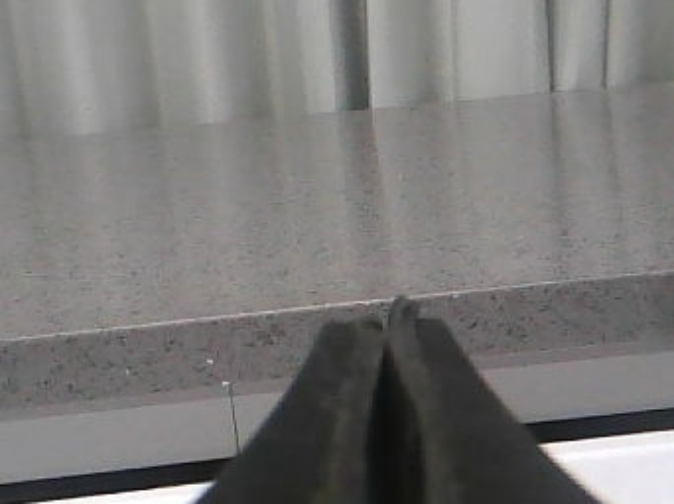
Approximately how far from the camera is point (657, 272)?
0.520 meters

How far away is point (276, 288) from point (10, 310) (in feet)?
0.507

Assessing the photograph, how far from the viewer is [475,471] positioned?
8.4cm

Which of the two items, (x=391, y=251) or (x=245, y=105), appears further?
(x=245, y=105)

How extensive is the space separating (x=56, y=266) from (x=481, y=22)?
2.025 ft

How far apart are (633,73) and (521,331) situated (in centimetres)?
67.7

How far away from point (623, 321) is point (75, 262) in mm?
352

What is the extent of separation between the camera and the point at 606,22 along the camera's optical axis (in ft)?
3.571

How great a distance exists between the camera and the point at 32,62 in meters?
1.109

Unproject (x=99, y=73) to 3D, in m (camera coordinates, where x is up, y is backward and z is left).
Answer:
(0.201, -1.090, 0.267)

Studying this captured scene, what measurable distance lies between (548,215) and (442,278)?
0.418 feet

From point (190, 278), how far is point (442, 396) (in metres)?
0.505

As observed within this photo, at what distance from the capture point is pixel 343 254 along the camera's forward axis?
1.982ft

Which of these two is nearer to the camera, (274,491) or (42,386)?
(274,491)

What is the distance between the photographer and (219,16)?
3.485 feet

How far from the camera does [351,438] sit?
93 millimetres

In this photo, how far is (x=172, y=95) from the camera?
111.9cm

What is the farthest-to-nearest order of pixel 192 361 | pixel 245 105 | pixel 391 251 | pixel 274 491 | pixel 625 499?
pixel 245 105 → pixel 391 251 → pixel 192 361 → pixel 625 499 → pixel 274 491

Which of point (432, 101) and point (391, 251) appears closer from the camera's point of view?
point (391, 251)

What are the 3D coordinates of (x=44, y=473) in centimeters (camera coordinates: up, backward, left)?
(-12.2, -56.4, 16.2)

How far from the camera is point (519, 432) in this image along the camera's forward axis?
0.300 ft

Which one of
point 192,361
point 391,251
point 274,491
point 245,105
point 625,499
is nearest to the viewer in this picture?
point 274,491

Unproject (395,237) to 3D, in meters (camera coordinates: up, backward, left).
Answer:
(0.010, -0.628, -0.038)
